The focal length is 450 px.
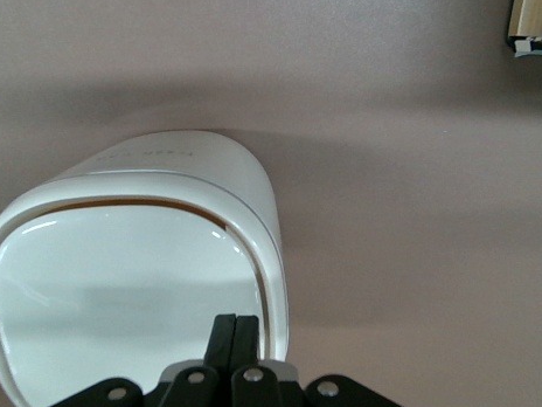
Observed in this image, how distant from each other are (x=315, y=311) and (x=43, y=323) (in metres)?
0.206

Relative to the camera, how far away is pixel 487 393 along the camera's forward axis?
1.221 feet

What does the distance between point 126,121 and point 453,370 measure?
31.4cm

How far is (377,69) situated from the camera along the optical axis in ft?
0.936

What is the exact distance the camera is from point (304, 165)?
0.309m

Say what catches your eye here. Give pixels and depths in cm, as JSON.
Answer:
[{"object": "lid", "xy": [113, 294], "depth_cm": 18.8}]

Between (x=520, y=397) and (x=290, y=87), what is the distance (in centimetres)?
31.2

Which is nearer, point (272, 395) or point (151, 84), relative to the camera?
point (272, 395)

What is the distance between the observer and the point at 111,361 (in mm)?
199

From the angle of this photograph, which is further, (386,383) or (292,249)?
(386,383)

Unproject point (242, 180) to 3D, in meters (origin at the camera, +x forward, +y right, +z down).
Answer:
(0.221, -0.014, -0.011)

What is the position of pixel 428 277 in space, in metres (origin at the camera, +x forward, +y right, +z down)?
(0.337, 0.116, 0.055)

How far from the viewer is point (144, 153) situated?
225mm

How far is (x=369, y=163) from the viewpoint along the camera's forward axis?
1.007 feet

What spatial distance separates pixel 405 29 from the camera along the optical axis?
0.277 metres

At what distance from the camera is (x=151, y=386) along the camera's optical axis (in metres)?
0.203

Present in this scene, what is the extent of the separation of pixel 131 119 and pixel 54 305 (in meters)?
0.148

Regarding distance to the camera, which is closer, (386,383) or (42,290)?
(42,290)
